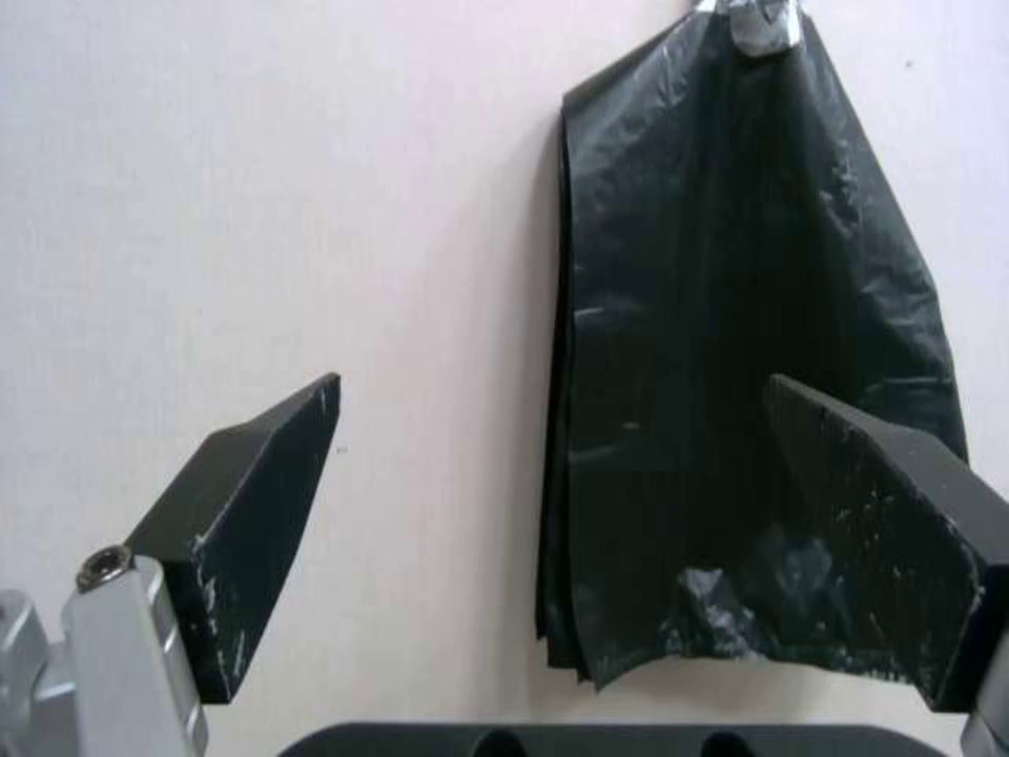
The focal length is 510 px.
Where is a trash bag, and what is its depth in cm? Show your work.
Location: (737, 243)
Edge pixels: (553, 343), (952, 363)
Apparent size = √((952 - 553)² + (363 - 343)²) = 400 px
True size ≈ 28.3 cm
Distance from the camera = focal length × true size / apparent size = 510 × 28.3 / 400 = 36.1 cm
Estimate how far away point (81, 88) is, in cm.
31.3
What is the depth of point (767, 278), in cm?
36.4
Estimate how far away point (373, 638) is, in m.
0.395
